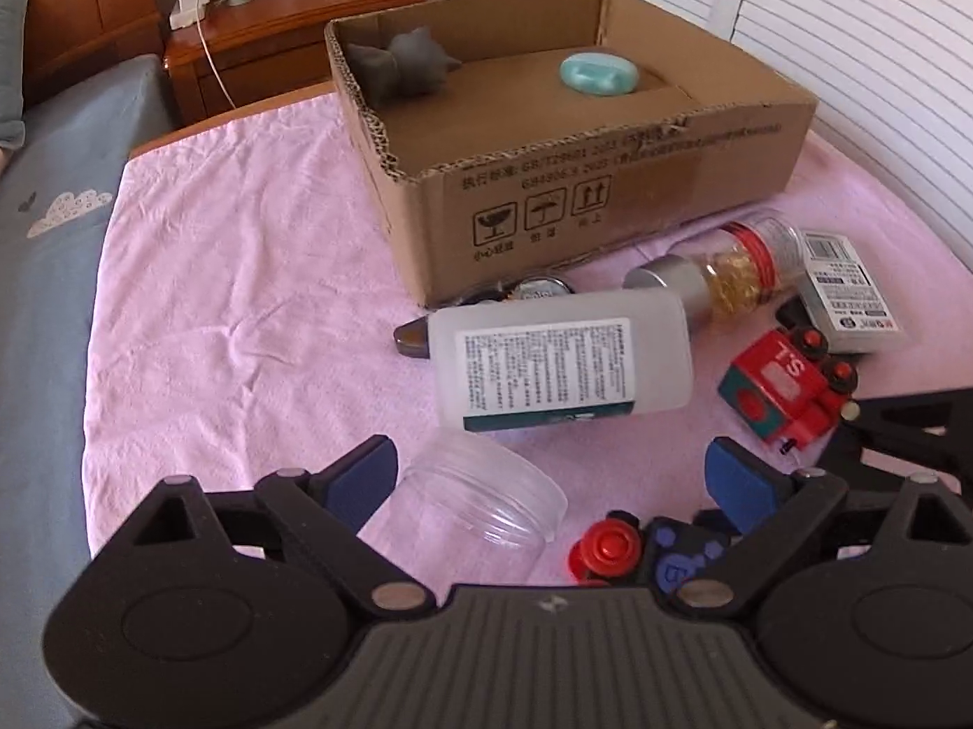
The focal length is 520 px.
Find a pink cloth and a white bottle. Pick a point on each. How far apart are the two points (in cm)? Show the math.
Pink cloth: at (252, 299), depth ≈ 23.6 cm
White bottle: at (599, 352), depth ≈ 16.2 cm
Gap across the image ≈ 16.9 cm
Depth gap = 23.6 − 16.2 = 7.4 cm
Distance = √(gap across the image² + depth gap²) = √(16.9² + 7.4²) = 18.4 cm
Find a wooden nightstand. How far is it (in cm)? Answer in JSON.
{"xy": [264, 43], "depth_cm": 68.1}
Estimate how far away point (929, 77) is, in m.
0.417
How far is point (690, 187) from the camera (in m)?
0.267
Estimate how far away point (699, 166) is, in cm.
25.8
